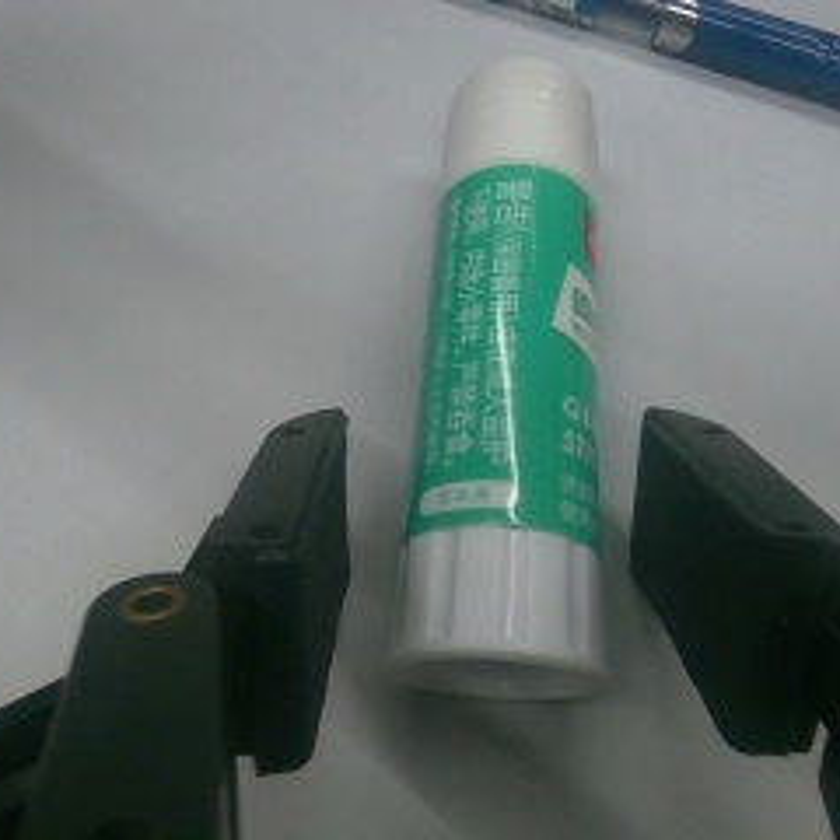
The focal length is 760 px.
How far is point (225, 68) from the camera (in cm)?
16.3
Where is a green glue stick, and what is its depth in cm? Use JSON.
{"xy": [512, 376], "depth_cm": 9.5}
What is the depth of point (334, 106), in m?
0.156
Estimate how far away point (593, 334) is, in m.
0.105
